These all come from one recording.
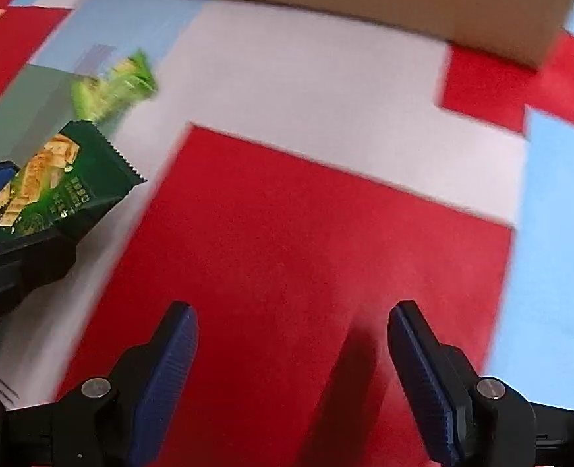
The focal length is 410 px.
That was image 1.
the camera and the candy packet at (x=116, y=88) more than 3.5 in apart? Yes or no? yes
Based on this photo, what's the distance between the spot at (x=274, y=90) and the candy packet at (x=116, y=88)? about 3.1 in
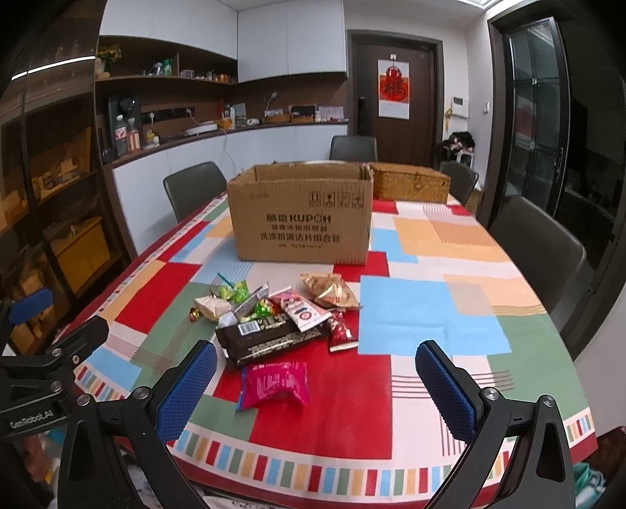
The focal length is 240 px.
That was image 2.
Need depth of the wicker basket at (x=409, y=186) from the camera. about 26.5 in
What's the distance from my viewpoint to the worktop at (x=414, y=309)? about 12.7 in
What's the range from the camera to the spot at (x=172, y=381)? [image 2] about 2.8 in
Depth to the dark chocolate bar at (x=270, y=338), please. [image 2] about 10.2 in
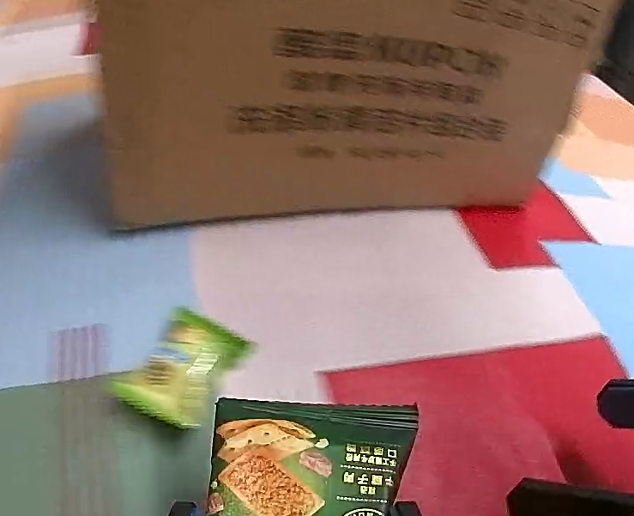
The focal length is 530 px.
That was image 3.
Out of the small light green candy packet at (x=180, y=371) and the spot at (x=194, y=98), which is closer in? the small light green candy packet at (x=180, y=371)
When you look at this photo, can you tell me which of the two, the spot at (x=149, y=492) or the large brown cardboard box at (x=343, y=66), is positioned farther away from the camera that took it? the large brown cardboard box at (x=343, y=66)
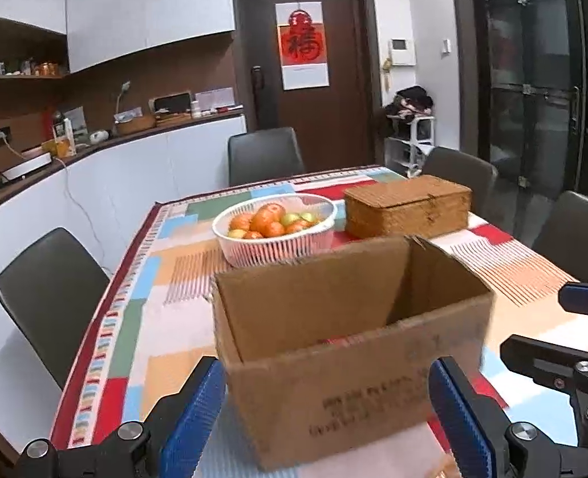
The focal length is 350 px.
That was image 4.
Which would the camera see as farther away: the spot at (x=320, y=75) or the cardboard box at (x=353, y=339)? the spot at (x=320, y=75)
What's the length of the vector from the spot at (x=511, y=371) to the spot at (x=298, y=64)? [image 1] about 6.5 in
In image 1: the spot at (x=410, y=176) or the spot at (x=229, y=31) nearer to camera the spot at (x=410, y=176)
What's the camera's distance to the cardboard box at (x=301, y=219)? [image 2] about 14.6 in
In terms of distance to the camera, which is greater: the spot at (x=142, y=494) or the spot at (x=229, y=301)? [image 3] the spot at (x=229, y=301)
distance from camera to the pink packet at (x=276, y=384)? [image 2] about 8.0 in
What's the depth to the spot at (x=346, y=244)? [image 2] about 15.4 in
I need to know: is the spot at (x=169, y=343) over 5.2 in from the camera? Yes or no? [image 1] no
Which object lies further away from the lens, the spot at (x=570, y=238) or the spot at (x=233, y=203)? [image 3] the spot at (x=570, y=238)
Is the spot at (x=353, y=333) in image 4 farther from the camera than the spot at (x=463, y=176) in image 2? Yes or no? no
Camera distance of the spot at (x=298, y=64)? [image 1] about 7.3 in
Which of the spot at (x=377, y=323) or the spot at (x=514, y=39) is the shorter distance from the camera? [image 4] the spot at (x=377, y=323)
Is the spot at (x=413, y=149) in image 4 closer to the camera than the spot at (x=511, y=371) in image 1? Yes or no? no
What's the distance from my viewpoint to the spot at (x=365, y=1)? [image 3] about 7.3 in
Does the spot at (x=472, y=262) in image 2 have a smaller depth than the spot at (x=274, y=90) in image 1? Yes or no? no
